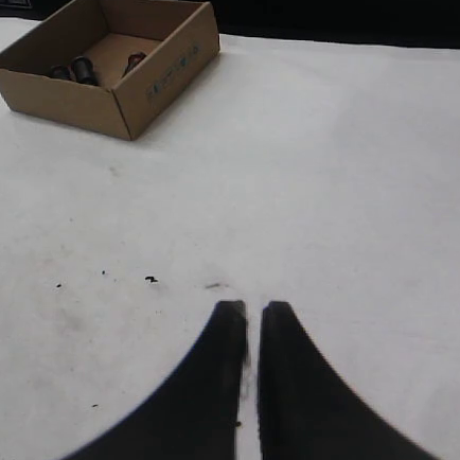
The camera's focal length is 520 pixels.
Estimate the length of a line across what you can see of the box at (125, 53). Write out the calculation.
True size: about 19.8 cm
Endpoints: (38, 117), (196, 2)
Apparent size = sqrt((196 - 38)^2 + (117 - 2)^2) = 195 px
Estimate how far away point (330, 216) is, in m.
0.355
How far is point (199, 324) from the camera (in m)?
0.314
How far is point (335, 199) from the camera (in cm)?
36.5
